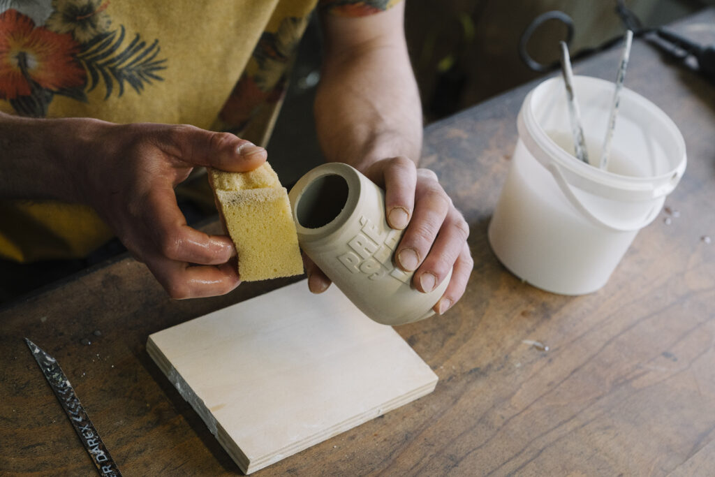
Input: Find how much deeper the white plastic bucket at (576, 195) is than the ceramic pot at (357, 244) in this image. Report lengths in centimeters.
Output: 12.1
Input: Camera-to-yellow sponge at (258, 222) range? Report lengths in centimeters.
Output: 52.4
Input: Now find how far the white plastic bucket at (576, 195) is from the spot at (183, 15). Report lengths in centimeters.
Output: 34.6
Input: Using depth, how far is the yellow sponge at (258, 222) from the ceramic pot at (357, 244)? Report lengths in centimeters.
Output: 6.2
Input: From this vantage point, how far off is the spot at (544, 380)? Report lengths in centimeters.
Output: 64.1
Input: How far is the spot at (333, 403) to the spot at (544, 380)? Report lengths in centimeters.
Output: 16.5
